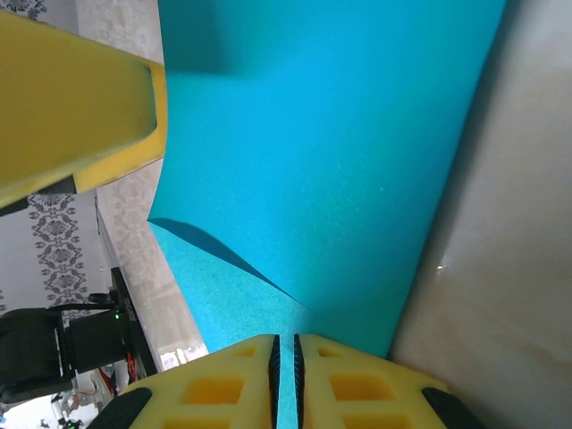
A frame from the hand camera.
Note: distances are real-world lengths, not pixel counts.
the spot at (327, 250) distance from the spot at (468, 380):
3.6 centimeters
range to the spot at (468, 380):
6.3 centimeters
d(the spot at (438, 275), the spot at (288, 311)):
4.2 centimeters
